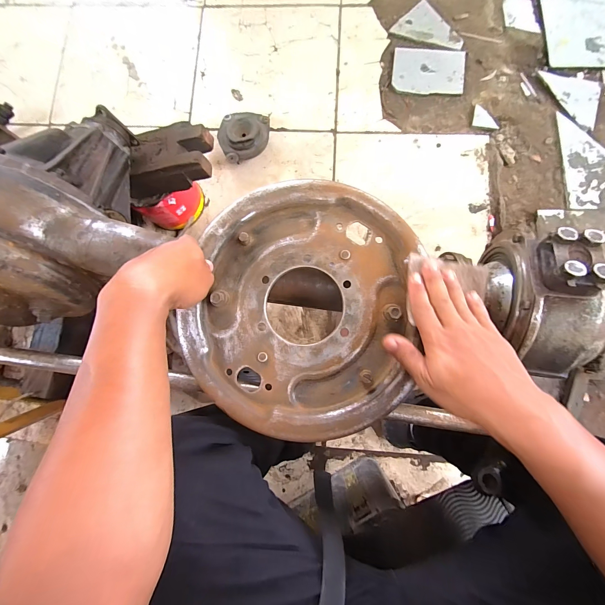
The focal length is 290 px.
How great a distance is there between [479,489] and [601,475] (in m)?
0.18

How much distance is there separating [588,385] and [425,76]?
854 mm

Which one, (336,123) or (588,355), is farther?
(336,123)

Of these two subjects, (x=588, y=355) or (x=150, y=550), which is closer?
(x=150, y=550)

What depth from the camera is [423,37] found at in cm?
78.5

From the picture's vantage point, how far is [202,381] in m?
0.33

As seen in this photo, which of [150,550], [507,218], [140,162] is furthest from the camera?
[507,218]

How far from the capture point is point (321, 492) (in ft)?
1.22

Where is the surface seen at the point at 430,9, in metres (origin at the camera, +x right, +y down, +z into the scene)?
(0.353, -0.812, 0.790)

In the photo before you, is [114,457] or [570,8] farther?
[570,8]

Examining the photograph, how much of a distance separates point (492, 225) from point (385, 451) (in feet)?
1.97

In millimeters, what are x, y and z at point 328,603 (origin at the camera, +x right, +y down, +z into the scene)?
(24, 272, 258)

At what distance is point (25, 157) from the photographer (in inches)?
15.05

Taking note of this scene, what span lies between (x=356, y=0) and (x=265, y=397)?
1089mm

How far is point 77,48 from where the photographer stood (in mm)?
820

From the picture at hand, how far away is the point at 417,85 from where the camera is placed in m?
0.76

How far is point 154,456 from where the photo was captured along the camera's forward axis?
0.656 ft

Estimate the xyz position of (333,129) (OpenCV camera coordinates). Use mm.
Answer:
(83, -465, 765)

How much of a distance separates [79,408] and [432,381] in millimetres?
282

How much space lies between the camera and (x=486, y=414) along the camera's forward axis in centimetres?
23.4

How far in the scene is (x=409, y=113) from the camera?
75.7cm

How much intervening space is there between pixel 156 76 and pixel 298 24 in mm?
429

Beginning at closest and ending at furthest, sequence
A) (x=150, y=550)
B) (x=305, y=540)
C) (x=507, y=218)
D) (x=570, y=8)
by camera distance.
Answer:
1. (x=150, y=550)
2. (x=305, y=540)
3. (x=507, y=218)
4. (x=570, y=8)
